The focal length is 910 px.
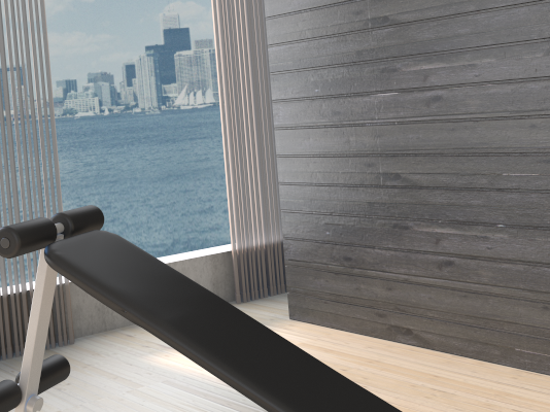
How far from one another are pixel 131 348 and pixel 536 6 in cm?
214

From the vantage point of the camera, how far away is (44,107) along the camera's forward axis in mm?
3943

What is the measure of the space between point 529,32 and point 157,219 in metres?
30.7

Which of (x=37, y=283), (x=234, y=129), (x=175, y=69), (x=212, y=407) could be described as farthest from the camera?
(x=175, y=69)

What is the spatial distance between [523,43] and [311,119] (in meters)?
1.10

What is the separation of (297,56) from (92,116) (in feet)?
96.5

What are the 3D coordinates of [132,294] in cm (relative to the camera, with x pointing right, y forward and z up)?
(-35, 227, -22)

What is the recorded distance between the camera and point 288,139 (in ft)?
13.5

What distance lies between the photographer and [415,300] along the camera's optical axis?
3.68 meters

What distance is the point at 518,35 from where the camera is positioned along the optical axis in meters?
3.15

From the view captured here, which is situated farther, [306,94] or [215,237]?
[215,237]

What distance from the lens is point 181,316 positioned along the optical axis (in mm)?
2275

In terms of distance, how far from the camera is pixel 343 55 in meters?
3.79

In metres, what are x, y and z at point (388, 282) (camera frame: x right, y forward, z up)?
(0.45, 3.77, -0.31)

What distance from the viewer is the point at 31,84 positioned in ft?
12.8

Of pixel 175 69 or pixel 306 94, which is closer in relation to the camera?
pixel 306 94

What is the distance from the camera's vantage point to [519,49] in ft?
10.4

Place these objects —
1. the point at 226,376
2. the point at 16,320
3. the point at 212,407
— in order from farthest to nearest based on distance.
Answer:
1. the point at 16,320
2. the point at 212,407
3. the point at 226,376

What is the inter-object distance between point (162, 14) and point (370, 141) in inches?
1180

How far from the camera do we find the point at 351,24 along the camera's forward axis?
12.2 ft

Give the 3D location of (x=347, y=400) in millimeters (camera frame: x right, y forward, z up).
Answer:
(173, 2288, -470)

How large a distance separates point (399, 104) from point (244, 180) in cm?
128
